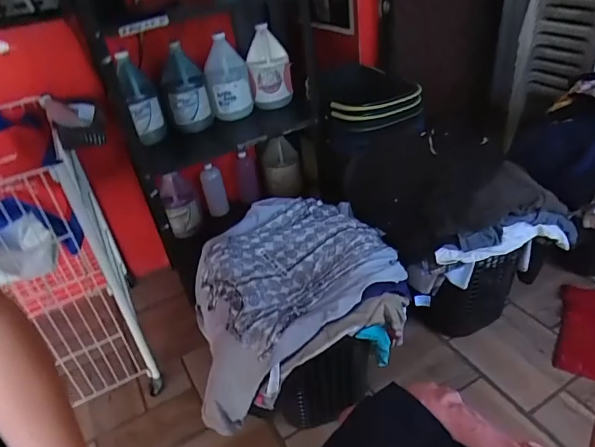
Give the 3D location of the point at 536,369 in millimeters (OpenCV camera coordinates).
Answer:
(701, 427, 1299)

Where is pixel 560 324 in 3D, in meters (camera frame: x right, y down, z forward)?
(0.836, 0.320, 1.408)

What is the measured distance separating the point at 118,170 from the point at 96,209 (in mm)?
195

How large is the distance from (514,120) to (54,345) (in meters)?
1.913

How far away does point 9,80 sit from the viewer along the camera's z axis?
1.362 meters

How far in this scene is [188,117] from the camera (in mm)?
1462

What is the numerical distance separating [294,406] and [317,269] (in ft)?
1.368

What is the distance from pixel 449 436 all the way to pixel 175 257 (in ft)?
3.897

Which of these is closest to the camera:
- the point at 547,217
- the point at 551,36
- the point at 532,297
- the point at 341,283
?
the point at 341,283

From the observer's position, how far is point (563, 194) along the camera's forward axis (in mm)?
1250

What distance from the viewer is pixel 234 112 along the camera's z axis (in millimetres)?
1512

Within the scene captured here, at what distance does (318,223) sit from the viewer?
47.33 inches

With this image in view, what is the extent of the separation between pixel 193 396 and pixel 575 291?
129.4 centimetres

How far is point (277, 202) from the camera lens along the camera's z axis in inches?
51.36

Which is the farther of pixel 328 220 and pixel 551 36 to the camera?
pixel 551 36

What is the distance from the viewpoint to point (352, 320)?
3.109ft

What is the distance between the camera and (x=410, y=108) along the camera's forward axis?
4.971 feet

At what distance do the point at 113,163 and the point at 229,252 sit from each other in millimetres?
557

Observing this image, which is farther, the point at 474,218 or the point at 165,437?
the point at 165,437

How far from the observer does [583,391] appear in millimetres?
1212

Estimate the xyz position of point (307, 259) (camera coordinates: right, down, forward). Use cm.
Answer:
(2.6, 9.0, 112.2)

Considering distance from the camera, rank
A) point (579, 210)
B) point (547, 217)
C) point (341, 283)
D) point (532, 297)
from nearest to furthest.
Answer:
point (341, 283) → point (547, 217) → point (579, 210) → point (532, 297)

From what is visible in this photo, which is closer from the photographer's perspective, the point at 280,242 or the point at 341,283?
the point at 341,283
